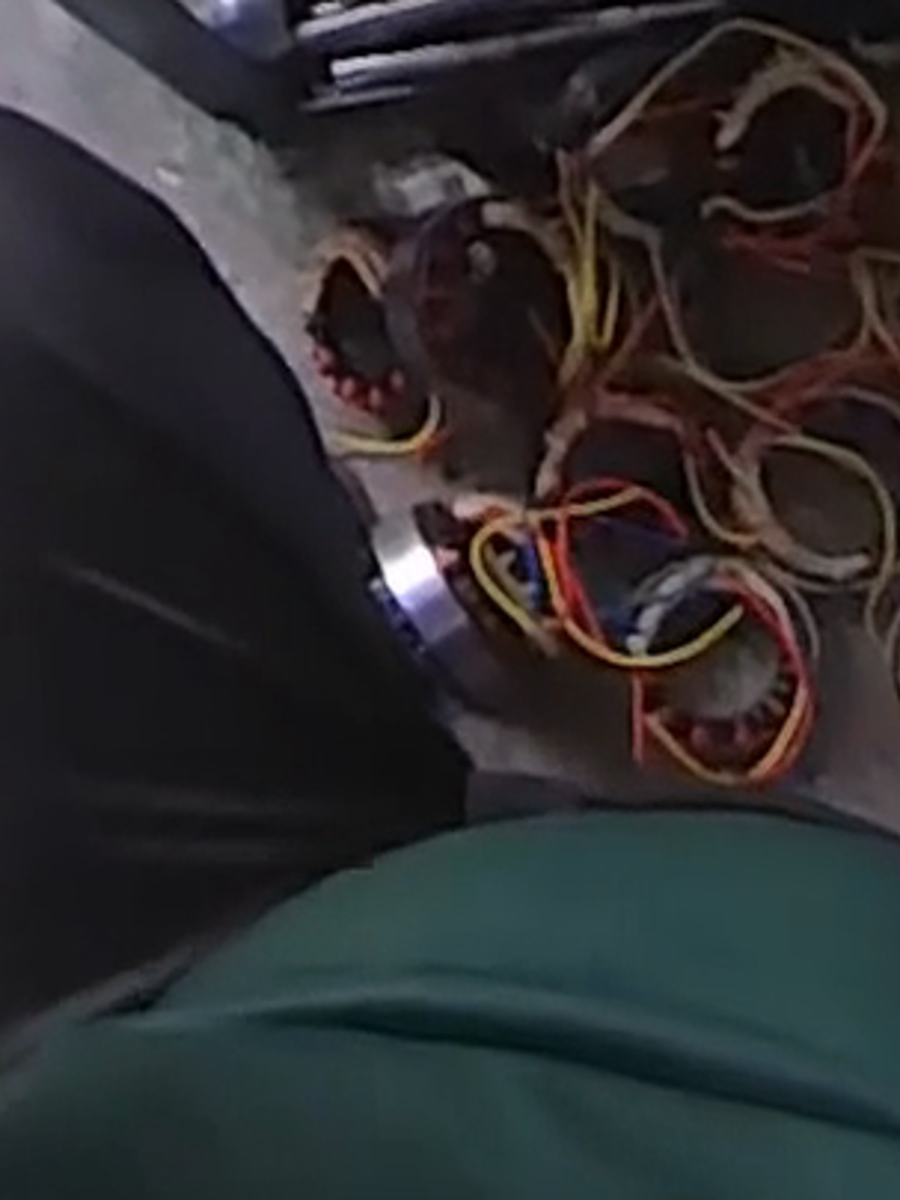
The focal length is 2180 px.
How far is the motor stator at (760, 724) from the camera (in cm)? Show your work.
Opposite edges: (727, 556), (727, 789)
Physical span ≈ 10.2 cm
Apparent span = 789 - 556 = 233 px
Depth = focal length · physical span / apparent span = 2180 · 10.2 / 233 = 95.4 cm
